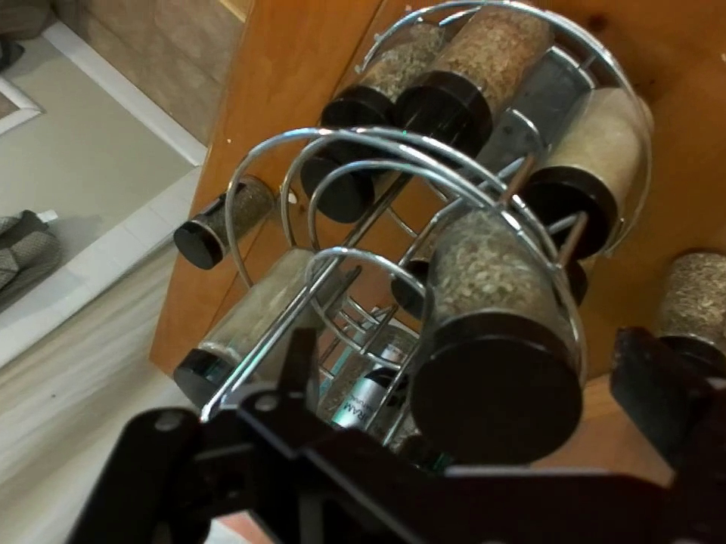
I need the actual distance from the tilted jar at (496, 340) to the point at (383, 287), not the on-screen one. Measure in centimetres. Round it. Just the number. 38
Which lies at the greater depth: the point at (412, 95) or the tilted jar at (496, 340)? point at (412, 95)
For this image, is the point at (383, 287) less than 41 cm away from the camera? No
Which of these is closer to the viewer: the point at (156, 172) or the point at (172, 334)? point at (172, 334)
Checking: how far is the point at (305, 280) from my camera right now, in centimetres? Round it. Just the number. 26
